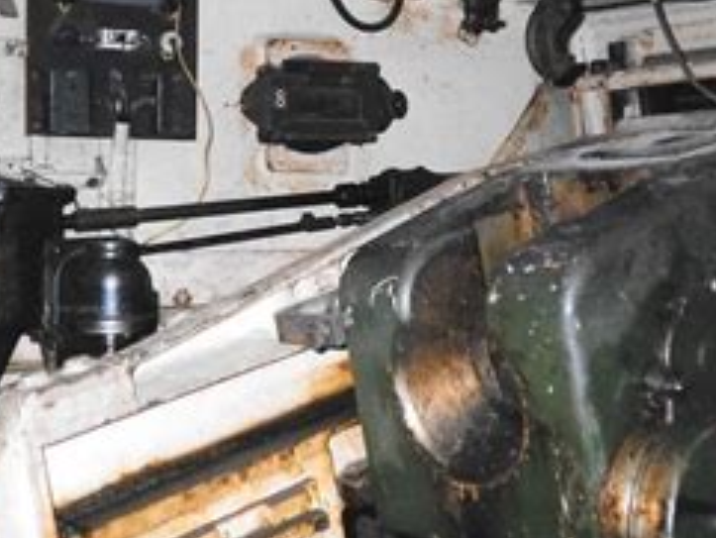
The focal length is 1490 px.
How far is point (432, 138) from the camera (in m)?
2.13
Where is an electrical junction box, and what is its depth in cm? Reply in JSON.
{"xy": [111, 40], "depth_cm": 184.8}
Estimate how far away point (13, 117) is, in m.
1.78
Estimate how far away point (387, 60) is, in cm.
209.8
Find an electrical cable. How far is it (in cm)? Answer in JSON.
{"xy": [200, 99], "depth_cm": 192.1}
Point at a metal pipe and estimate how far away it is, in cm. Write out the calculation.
Location: (256, 233)
Edge pixels: (141, 248), (369, 215)
Size in the image = √((369 - 141)² + (248 - 215)²) = 230 px
Real size ≈ 30.7 cm
Depth = focal length · real size / size in the image = 1490 · 30.7 / 230 = 198.9 cm
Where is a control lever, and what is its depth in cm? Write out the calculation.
Location: (334, 197)
Edge pixels: (66, 224), (444, 179)
Size in the image = √((444 - 66)² + (224 - 179)²) = 381 px
Real size ≈ 50.3 cm
Depth = focal length · real size / size in the image = 1490 · 50.3 / 381 = 196.7 cm
